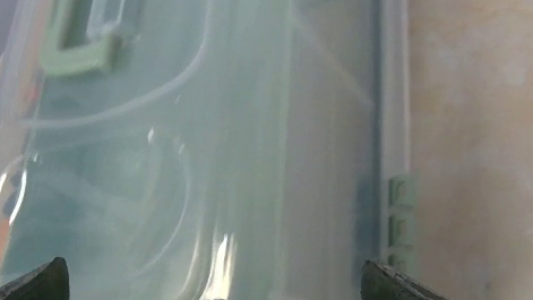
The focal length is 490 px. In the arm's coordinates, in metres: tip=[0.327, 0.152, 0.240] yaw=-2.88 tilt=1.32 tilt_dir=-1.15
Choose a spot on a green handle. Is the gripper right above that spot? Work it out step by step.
Green handle: pixel (65, 60)
Going straight down, the gripper lands at: (238, 280)
Error right in the picture ≈ -0.088 m
Error up in the picture ≈ 0.117 m
Picture right, in the arm's axes = (cos(yaw), sin(yaw)) = (cos(-2.88), sin(-2.88)) = (-0.966, -0.259)
Picture up, in the arm's axes = (-sin(yaw), cos(yaw)) = (0.259, -0.966)
Move = error right × picture right + error up × picture up = -0.088 × (-0.966, -0.259) + 0.117 × (0.259, -0.966) = (0.115, -0.090) m
Target = tip + move = (0.327, 0.152) + (0.115, -0.090) = (0.442, 0.062) m
Length of the move = √(0.115² + (-0.090)²) = 0.146 m
Lined up (within 0.02 m)? 0.146 ≥ 0.02, so no
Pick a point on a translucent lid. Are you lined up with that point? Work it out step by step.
Translucent lid: pixel (181, 165)
Going straight down, the gripper lands at: (238, 280)
Error right in the picture ≈ -0.021 m
Error up in the picture ≈ 0.046 m
Picture right, in the arm's axes = (cos(yaw), sin(yaw)) = (cos(-2.88), sin(-2.88)) = (-0.966, -0.259)
Picture up, in the arm's axes = (-sin(yaw), cos(yaw)) = (0.259, -0.966)
Move = error right × picture right + error up × picture up = -0.021 × (-0.966, -0.259) + 0.046 × (0.259, -0.966) = (0.032, -0.039) m
Target = tip + move = (0.327, 0.152) + (0.032, -0.039) = (0.359, 0.113) m
Length of the move = √(0.032² + (-0.039)²) = 0.050 m
Lined up (within 0.02 m)? 0.050 ≥ 0.02, so no
